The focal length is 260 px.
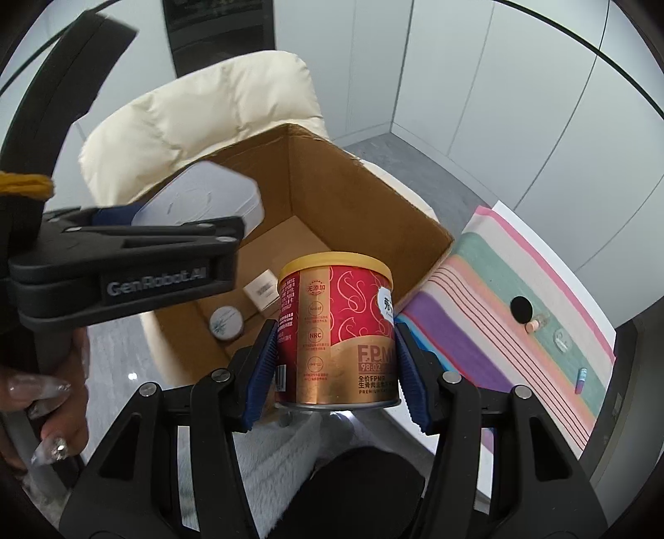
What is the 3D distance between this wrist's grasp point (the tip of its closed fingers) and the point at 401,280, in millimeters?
250

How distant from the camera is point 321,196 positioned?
40.8 centimetres

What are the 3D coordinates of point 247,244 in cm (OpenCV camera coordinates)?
(-16.9, -3.5, 48.5)

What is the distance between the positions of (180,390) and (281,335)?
1.84 inches

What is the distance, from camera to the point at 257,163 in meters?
0.373

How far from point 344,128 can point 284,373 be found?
1.389 meters

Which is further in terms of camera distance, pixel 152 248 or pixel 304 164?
pixel 304 164

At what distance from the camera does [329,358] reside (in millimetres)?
86

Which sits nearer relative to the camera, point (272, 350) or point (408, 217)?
point (272, 350)

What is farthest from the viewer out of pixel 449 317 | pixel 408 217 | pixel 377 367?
pixel 449 317

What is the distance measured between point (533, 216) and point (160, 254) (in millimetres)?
1387

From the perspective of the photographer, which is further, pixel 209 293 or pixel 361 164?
pixel 361 164

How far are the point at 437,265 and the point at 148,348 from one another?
3.329 ft

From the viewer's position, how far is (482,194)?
1.177 m

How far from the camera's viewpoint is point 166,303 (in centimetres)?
7.2

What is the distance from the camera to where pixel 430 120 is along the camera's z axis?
1188mm

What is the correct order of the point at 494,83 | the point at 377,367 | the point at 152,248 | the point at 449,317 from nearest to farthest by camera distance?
the point at 152,248 < the point at 377,367 < the point at 449,317 < the point at 494,83

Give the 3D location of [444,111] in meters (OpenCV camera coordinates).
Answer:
(0.583, -0.790, 1.081)

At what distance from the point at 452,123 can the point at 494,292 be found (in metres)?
1.079

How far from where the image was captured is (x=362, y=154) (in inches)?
52.43

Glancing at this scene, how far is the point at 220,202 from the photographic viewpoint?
0.151 m

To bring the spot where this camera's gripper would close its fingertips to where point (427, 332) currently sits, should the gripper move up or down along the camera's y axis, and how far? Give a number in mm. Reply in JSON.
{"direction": "down", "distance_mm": 73}

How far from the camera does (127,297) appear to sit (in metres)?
0.060

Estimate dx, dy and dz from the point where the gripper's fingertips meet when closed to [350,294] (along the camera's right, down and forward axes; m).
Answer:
(0.005, -0.024, -0.032)

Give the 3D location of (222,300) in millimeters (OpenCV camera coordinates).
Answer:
(-195, 67, 419)

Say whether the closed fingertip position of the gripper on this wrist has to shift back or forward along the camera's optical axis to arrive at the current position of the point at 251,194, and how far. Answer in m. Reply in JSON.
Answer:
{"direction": "forward", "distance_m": 0.025}
